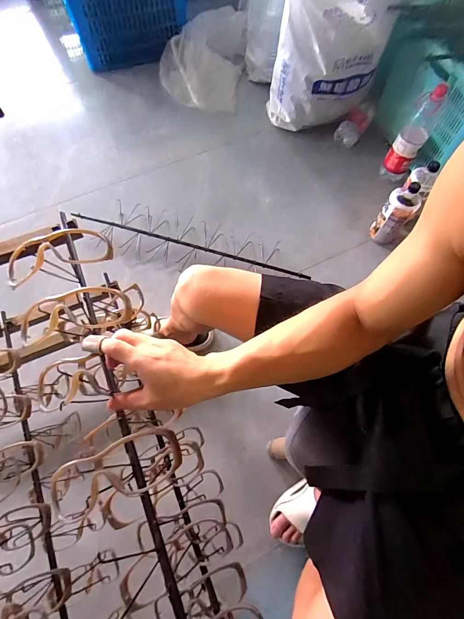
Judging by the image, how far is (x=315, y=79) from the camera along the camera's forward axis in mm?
973

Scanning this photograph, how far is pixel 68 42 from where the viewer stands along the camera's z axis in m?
1.621

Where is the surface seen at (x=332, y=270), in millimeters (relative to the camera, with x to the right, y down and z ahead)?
(291, -114, 960)

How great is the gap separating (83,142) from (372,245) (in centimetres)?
102.1

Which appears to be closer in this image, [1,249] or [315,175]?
[1,249]

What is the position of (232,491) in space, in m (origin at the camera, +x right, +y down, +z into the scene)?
(0.002, 0.413, 0.752)

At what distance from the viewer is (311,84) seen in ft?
3.246

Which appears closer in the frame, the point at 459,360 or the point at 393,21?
the point at 459,360

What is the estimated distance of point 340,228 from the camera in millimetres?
1044

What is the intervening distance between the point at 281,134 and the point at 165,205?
473 mm

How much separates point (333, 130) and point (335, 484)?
1.118m

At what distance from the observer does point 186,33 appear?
1.168m

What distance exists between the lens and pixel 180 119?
121.7 cm

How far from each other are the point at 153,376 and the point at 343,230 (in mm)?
876

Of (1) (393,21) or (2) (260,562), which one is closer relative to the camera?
(2) (260,562)

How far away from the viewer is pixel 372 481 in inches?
17.18

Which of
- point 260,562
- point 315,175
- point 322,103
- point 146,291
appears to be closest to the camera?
point 260,562

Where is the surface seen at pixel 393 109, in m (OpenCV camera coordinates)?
(0.526, -0.649, 1.075)

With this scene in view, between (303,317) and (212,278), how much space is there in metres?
0.140

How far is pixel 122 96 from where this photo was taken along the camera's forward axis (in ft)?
3.790

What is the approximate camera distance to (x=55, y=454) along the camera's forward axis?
64.9cm

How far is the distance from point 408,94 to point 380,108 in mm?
83

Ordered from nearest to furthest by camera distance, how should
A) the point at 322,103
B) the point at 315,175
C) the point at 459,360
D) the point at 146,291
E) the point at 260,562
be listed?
1. the point at 459,360
2. the point at 260,562
3. the point at 146,291
4. the point at 322,103
5. the point at 315,175
